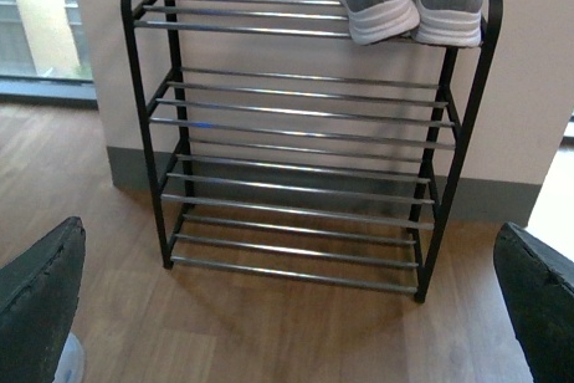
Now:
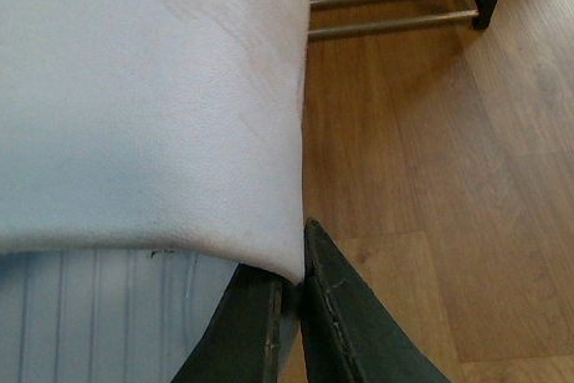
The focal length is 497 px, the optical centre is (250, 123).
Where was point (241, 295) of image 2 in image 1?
on the gripper
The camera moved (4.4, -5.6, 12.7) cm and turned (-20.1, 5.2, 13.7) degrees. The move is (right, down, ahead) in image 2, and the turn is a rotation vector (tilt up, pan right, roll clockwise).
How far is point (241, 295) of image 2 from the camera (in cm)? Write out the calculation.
Match in image 1: it moves with the camera, so can't triangulate
Depth by eye ~ 7.2 cm
